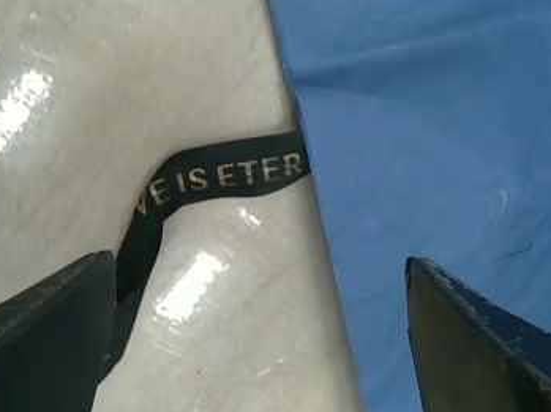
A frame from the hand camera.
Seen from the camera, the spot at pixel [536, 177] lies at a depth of 0.268 m.
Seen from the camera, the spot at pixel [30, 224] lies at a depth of 0.233 m.
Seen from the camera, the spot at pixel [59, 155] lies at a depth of 0.229 m.
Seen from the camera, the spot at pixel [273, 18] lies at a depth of 0.230 m.
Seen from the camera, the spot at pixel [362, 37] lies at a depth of 0.237 m.
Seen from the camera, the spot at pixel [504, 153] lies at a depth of 0.262 m.
